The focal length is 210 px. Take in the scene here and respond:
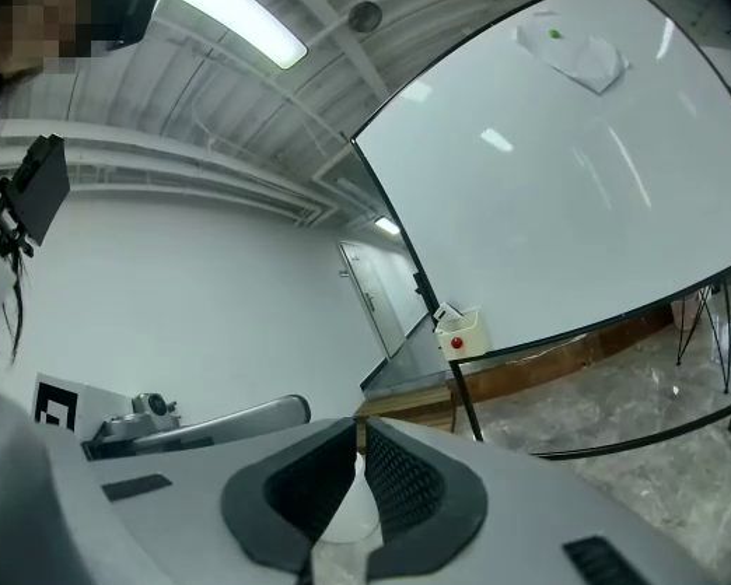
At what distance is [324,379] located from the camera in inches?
77.16

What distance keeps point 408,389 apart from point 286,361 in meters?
1.272

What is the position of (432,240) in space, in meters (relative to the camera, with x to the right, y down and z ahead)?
(0.208, -0.167, 0.649)

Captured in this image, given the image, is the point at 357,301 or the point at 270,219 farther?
the point at 357,301

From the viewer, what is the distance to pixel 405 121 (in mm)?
611

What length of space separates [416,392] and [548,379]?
3.965ft

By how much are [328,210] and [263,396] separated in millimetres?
2367

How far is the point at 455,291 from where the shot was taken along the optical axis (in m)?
0.630

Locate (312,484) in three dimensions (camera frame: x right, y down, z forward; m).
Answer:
(-0.022, 0.079, 0.066)

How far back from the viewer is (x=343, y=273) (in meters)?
3.174

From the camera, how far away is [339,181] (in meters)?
2.405

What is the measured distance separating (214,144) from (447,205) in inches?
80.03

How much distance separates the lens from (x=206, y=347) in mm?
1214

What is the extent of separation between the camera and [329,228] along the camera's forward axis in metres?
3.421

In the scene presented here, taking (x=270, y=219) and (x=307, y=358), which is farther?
(x=270, y=219)

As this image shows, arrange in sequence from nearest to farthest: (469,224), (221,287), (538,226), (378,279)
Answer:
1. (538,226)
2. (469,224)
3. (221,287)
4. (378,279)

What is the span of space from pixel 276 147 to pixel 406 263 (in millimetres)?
4859

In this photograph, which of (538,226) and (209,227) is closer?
(538,226)

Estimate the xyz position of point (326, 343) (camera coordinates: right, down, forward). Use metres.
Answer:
(-0.418, 0.552, 2.225)

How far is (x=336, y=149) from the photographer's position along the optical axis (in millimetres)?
2159

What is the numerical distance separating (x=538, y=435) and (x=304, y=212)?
3231mm

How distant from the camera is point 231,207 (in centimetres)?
191.6

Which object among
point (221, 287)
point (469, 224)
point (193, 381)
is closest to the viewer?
point (469, 224)
